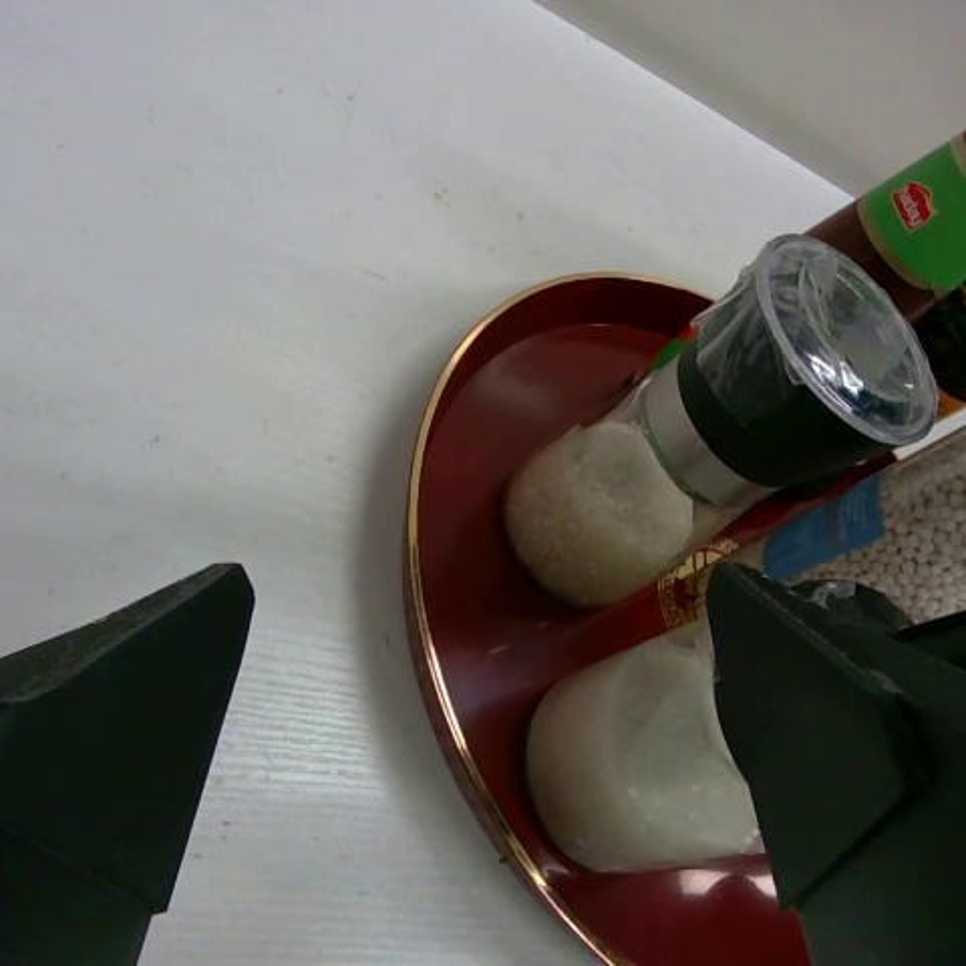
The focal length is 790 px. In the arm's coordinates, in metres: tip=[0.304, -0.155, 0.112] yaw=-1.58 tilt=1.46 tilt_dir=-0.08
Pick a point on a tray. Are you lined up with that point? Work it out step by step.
Tray: pixel (544, 363)
Going straight down, the gripper lands at: (302, 715)
Offset right in the image ≈ 0.081 m
Offset up in the image ≈ 0.160 m
Image right, in the arm's axes = (cos(yaw), sin(yaw)) = (cos(-1.58), sin(-1.58)) = (-0.009, -1.000)
Image up, in the arm's axes = (-sin(yaw), cos(yaw)) = (1.000, -0.009)
Move = offset right × image right + offset up × image up = 0.081 × (-0.009, -1.000) + 0.160 × (1.000, -0.009) = (0.159, -0.082) m
Target = tip + move = (0.304, -0.155) + (0.159, -0.082) = (0.463, -0.237) m
Length of the move = √(0.159² + (-0.082)²) = 0.179 m
Lined up (within 0.02 m)? 0.179 ≥ 0.02, so no
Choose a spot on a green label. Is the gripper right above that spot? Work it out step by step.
Green label: pixel (938, 220)
Going straight down, the gripper lands at: (302, 715)
Offset right in the image ≈ 0.123 m
Offset up in the image ≈ 0.123 m
Image right, in the arm's axes = (cos(yaw), sin(yaw)) = (cos(-1.58), sin(-1.58)) = (-0.009, -1.000)
Image up, in the arm's axes = (-sin(yaw), cos(yaw)) = (1.000, -0.009)
Move = offset right × image right + offset up × image up = 0.123 × (-0.009, -1.000) + 0.123 × (1.000, -0.009) = (0.122, -0.124) m
Target = tip + move = (0.304, -0.155) + (0.122, -0.124) = (0.426, -0.279) m
Length of the move = √(0.122² + (-0.124)²) = 0.174 m
Lined up (within 0.02 m)? 0.174 ≥ 0.02, so no
